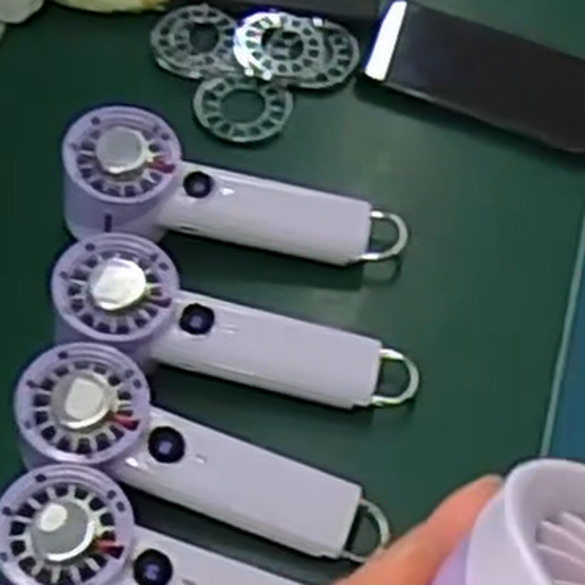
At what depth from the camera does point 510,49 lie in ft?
2.481

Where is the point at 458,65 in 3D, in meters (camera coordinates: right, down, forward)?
(0.107, -0.146, 0.737)

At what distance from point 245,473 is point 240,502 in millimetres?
15

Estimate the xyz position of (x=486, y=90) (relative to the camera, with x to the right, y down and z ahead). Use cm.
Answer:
(12.4, -12.9, 73.2)

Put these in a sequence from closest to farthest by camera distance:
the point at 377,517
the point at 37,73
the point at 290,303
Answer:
the point at 377,517
the point at 290,303
the point at 37,73

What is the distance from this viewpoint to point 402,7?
0.736 meters

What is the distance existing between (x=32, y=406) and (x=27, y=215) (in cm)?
25.9

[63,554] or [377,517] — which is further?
[377,517]

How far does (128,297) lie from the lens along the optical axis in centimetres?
59.5

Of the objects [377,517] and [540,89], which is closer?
[377,517]

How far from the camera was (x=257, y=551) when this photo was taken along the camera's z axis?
22.47 inches

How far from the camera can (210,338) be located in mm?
606

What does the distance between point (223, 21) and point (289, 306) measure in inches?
7.94

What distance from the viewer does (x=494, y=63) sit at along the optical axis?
29.40 inches

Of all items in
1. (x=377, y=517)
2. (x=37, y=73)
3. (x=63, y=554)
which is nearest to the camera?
(x=63, y=554)

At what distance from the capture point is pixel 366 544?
1.916ft

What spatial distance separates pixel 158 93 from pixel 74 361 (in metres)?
0.236

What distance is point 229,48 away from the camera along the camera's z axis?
2.419 feet

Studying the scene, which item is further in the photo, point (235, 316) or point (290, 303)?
point (290, 303)

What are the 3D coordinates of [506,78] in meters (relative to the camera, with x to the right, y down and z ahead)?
(0.139, -0.139, 0.743)

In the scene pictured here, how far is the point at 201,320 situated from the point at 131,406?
64mm

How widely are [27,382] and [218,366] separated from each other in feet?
0.334

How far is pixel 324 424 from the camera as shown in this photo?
61.3cm
